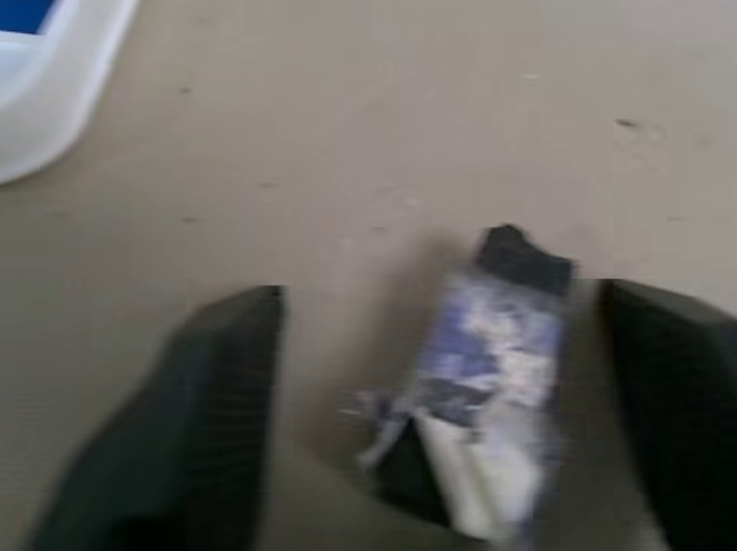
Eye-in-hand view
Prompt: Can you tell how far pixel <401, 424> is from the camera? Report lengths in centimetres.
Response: Depth: 8.5 cm.

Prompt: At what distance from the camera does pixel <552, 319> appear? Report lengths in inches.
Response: About 3.6 in.

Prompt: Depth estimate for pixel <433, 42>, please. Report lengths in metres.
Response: Looks like 0.134 m.

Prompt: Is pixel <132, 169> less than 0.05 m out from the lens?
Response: No.

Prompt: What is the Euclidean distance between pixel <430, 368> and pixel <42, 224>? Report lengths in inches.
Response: Estimated: 2.9 in.

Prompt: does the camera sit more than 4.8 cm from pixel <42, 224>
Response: Yes.

